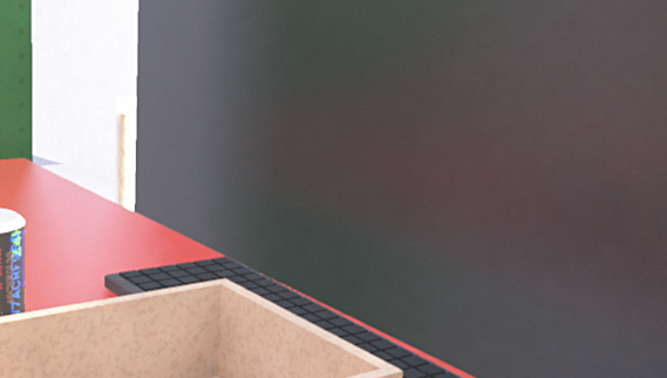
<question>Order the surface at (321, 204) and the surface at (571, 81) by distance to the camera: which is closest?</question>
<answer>The surface at (571, 81).</answer>
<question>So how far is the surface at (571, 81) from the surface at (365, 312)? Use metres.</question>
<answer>0.40 metres.</answer>
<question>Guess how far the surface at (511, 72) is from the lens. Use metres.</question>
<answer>1.02 metres.</answer>
